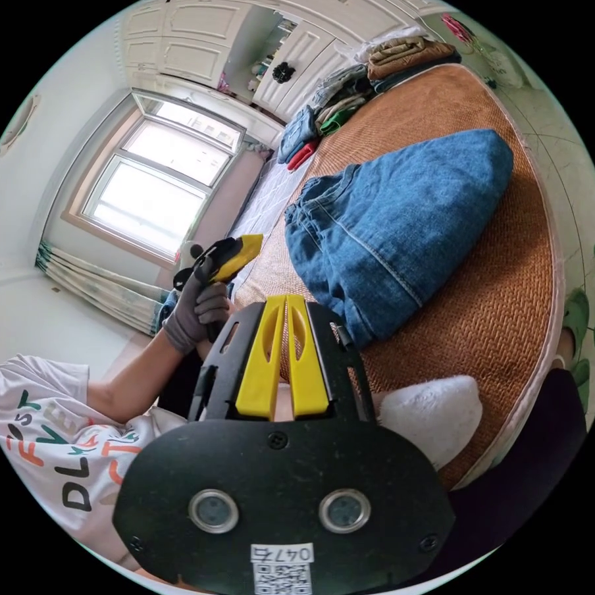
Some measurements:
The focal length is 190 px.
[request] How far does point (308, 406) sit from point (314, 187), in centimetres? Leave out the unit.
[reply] 41.6
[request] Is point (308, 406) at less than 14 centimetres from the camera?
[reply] Yes
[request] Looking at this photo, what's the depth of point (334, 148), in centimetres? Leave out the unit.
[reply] 52.1
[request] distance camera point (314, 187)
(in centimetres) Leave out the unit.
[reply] 36.6
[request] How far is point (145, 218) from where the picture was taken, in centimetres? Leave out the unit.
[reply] 183.8
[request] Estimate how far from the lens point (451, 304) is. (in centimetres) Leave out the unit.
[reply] 12.4
